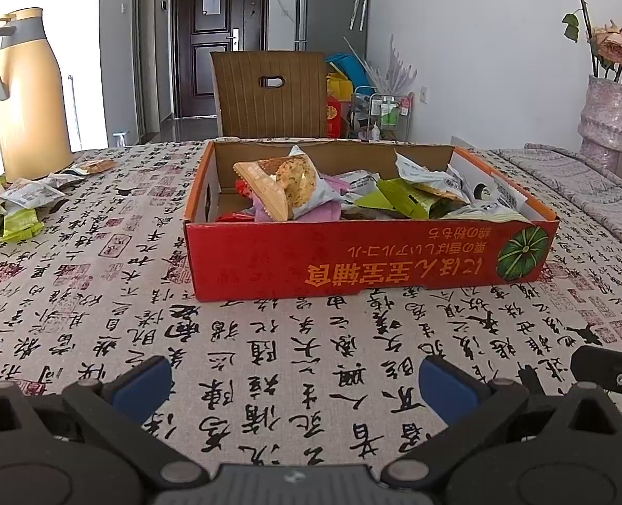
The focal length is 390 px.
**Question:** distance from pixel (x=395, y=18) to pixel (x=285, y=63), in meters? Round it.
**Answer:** 1.47 m

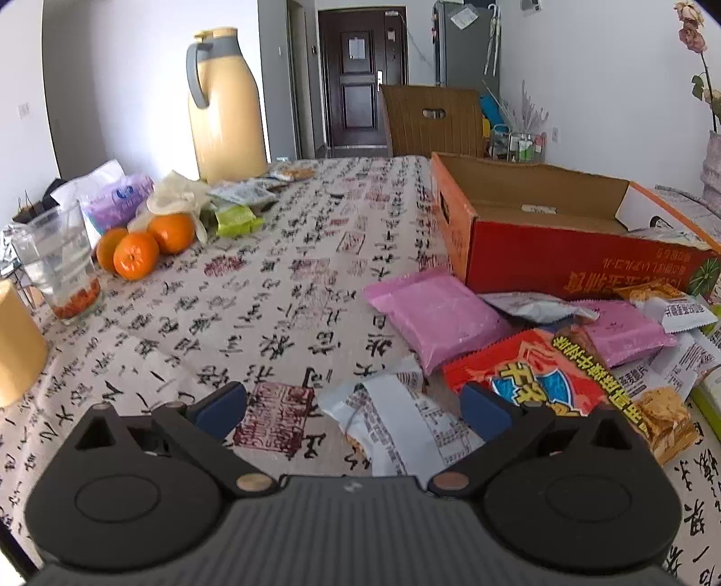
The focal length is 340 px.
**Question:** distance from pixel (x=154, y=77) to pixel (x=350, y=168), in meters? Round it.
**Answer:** 2.89 m

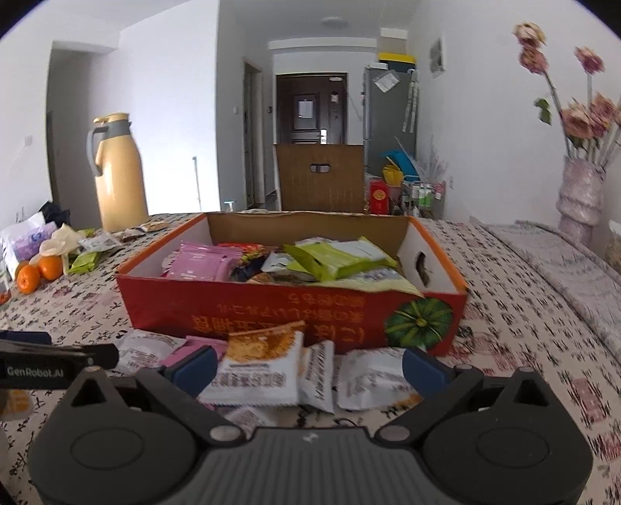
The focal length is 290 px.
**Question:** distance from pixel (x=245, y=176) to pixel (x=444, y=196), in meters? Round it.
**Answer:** 2.50 m

